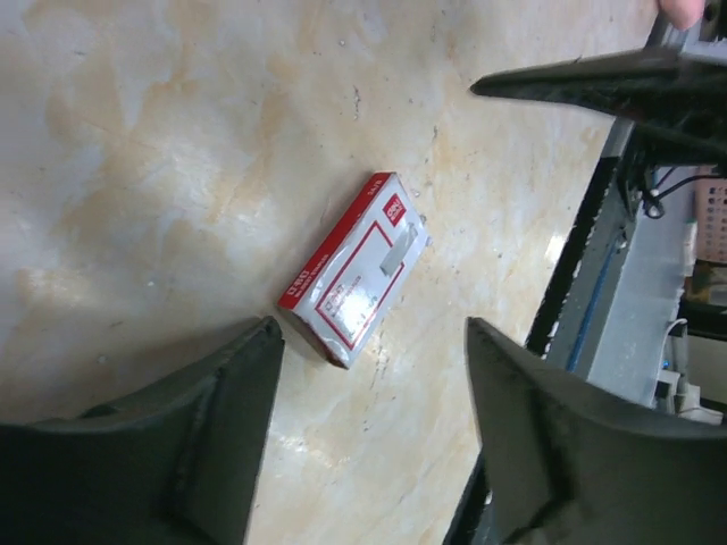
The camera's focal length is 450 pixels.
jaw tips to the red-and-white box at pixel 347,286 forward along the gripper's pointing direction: 2 cm
